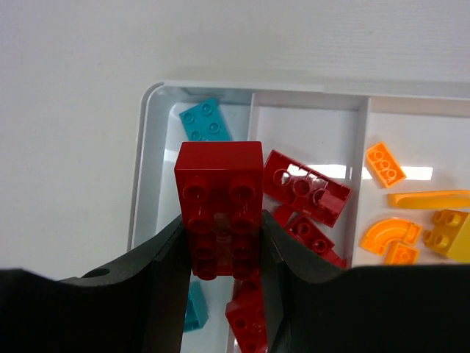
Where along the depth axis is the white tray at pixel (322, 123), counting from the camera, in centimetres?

23.0 cm.

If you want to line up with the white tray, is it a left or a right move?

Right.

